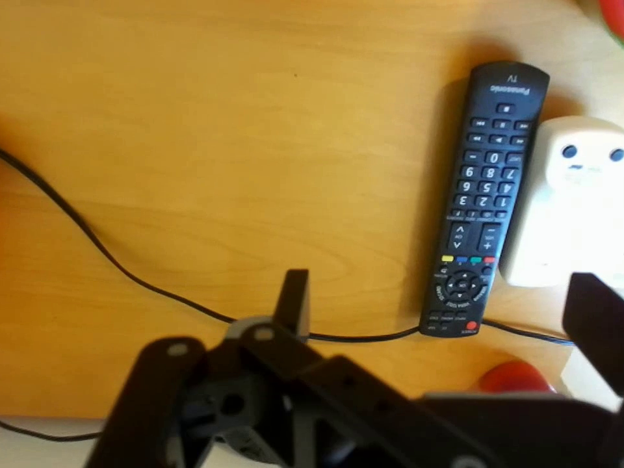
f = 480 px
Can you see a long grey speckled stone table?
no
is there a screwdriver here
no
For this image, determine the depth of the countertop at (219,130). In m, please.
about 0.318 m
